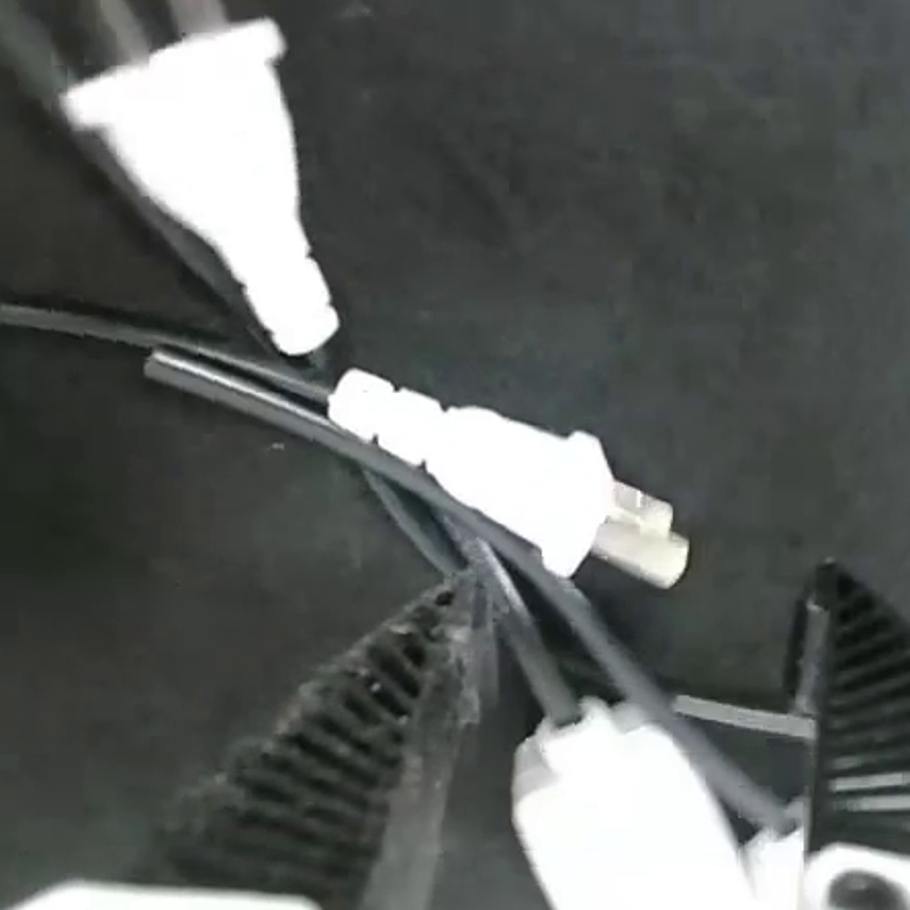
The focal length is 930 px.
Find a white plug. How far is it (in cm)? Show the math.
Position in the image: (616, 839)
Edge pixels: (539, 887), (719, 802)
Size in pixels = √((719 - 539)² + (887 - 802)²) = 199 px
Actual size ≈ 3.5 cm
Distance = focal length × actual size / size in pixels = 930 × 3.5 / 199 = 16.4 cm
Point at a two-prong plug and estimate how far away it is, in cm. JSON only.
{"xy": [504, 471], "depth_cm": 13.9}
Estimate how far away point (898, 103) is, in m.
0.13
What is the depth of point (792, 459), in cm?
15.4
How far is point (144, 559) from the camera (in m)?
0.15
